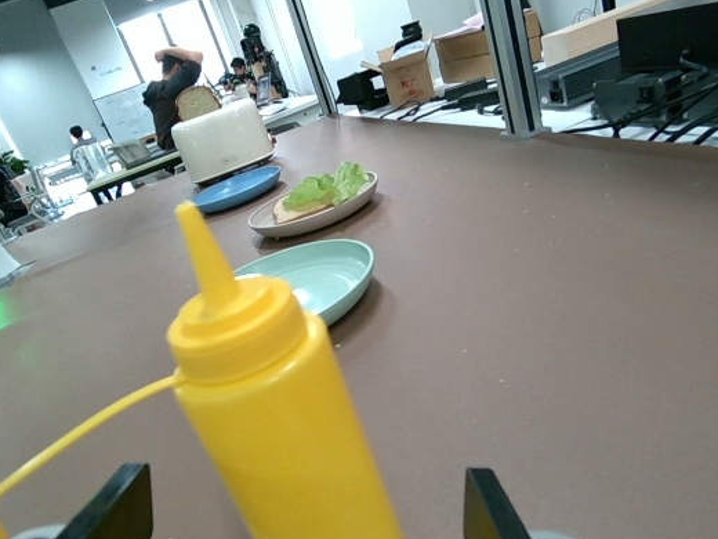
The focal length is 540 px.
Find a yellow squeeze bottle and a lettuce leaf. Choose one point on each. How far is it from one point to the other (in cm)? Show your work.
Yellow squeeze bottle: at (260, 389), depth ≈ 13.7 cm
Lettuce leaf: at (319, 191), depth ≈ 73.4 cm
Gap across the image ≈ 15.5 cm
Depth gap = 73.4 − 13.7 = 59.7 cm
Distance = √(gap across the image² + depth gap²) = √(15.5² + 59.7²) = 61.7 cm
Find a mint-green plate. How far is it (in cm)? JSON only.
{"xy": [327, 274], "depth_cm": 53.5}
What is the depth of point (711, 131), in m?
0.555
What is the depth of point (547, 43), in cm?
115.7
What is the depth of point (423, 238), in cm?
56.6
